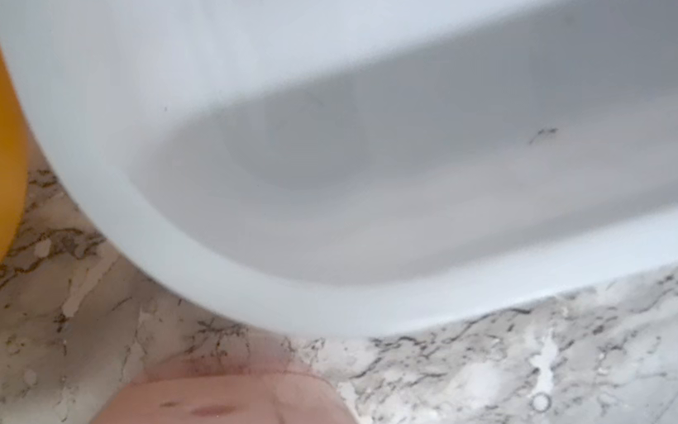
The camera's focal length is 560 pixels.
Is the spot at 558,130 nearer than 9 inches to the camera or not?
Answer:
Yes.
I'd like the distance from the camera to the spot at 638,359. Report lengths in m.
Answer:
0.169 meters.
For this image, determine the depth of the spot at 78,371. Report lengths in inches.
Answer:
5.4 inches.
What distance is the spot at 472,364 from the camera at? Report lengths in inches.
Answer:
6.3 inches.
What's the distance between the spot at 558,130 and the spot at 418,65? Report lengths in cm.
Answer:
3.9 centimeters.
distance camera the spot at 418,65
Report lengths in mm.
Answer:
158 millimeters.
